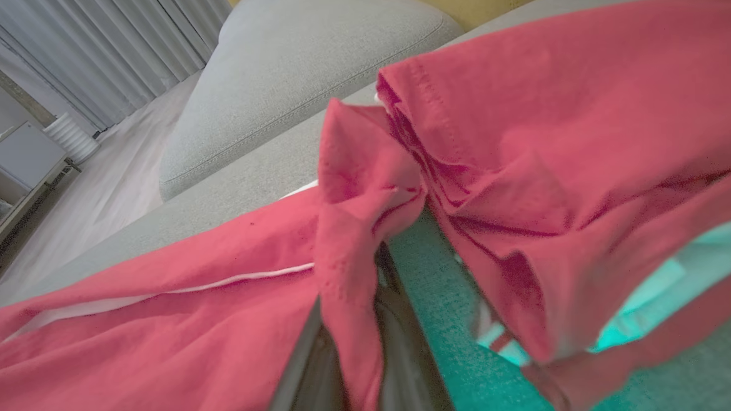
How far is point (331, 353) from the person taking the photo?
2.47 inches

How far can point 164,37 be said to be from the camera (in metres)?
2.89

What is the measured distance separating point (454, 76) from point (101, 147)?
11.550ft

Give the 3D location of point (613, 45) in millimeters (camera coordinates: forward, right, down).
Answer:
(121, 96, -62)

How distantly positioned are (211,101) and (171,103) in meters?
2.55

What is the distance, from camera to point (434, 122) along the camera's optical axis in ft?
0.39

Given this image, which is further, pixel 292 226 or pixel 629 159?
pixel 292 226

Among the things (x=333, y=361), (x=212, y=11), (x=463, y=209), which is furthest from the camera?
(x=212, y=11)

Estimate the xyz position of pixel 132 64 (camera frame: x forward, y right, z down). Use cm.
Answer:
(293.9, -224.4, -136.1)

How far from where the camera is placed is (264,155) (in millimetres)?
279

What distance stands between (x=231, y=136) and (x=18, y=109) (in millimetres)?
3220

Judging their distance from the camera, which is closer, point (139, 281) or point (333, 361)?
point (333, 361)

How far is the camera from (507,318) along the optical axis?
89 millimetres

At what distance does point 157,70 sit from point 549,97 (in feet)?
12.53

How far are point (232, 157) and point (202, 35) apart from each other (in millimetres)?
3244

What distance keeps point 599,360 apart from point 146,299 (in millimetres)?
183

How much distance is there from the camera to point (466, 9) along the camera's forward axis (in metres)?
0.47

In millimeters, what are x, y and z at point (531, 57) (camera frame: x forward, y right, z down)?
(126, 66, -59)

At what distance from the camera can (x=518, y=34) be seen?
13.1 centimetres

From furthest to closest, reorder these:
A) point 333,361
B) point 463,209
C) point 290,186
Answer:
point 290,186, point 463,209, point 333,361

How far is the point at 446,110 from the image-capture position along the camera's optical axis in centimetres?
12.1

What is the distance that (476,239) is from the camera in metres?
0.10
